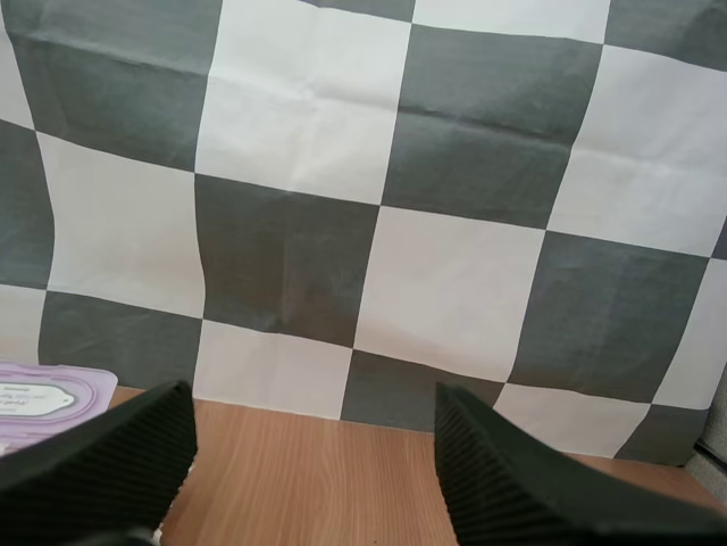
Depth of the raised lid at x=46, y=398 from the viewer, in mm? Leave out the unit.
296

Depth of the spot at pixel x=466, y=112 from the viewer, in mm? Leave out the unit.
367

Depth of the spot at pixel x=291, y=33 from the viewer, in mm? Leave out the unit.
361

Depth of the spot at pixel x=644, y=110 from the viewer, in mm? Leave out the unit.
381

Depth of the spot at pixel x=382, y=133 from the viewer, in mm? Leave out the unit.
366

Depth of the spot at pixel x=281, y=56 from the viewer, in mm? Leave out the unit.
362

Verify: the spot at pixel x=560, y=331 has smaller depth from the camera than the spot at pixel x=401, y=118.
no

